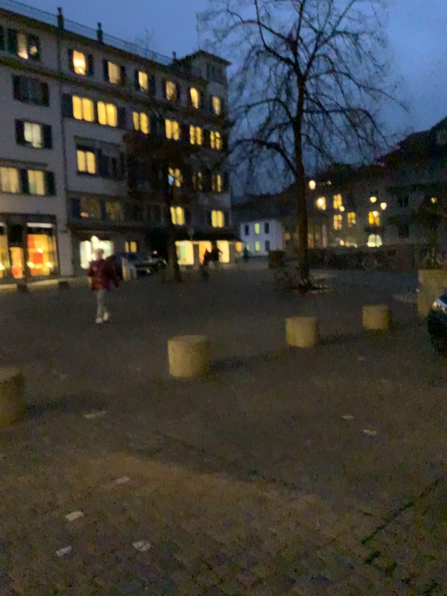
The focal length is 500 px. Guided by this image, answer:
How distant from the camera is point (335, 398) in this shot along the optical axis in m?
4.89

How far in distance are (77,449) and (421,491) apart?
233 cm

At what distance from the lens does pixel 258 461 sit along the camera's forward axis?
134 inches

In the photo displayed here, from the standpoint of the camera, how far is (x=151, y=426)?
4.16 metres

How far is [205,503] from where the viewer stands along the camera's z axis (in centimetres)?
279

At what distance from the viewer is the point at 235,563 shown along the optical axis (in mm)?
2221

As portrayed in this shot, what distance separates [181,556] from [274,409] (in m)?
2.40

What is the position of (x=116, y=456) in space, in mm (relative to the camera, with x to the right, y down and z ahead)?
(-741, 1152, 3490)

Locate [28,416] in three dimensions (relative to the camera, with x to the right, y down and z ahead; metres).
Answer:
(-1.70, 1.10, 4.38)

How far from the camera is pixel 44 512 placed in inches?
107

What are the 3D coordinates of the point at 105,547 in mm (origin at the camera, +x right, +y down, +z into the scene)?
(-556, 1206, 2357)

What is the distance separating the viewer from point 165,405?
15.5 feet

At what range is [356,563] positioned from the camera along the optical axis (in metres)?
2.23

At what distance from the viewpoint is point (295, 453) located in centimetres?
353
